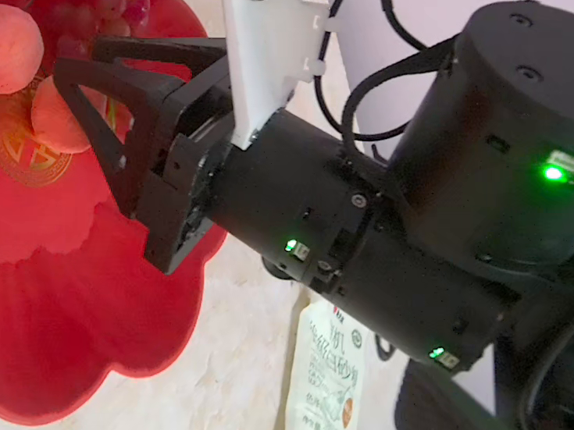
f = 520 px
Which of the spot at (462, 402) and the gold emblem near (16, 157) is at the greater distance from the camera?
The gold emblem near (16, 157) is more distant.
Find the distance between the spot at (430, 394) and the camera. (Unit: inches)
The spot at (430, 394) sits about 4.0 inches away.
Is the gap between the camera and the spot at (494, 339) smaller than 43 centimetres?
yes
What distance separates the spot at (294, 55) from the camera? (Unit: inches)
Its depth is about 7.9 inches.
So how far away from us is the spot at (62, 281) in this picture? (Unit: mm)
The camera is 271 millimetres from the spot at (62, 281).
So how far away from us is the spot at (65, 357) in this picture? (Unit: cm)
The spot at (65, 357) sits about 23.8 centimetres away.
